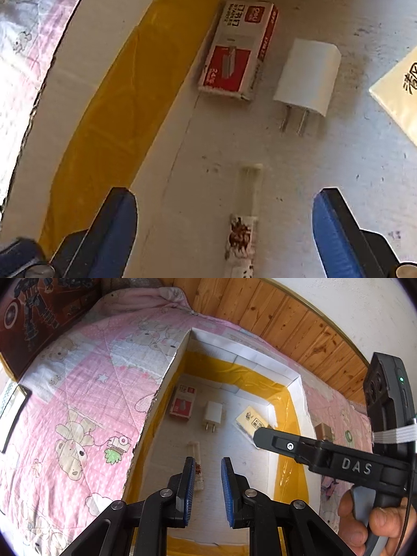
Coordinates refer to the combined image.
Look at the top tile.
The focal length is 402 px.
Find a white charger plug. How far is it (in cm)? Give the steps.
Location: (306, 78)
Edge pixels: (279, 78), (331, 95)
Apparent size = sqrt((331 - 279)**2 + (95 - 78)**2) = 55 px
Real size ~ 3.3 cm
Depth = focal length * real size / apparent size = 402 * 3.3 / 55 = 24.1 cm
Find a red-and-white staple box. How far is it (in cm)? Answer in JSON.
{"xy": [238, 52], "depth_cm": 27.1}
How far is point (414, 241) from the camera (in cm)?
18.6
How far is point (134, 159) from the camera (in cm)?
25.5
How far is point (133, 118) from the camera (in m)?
0.248
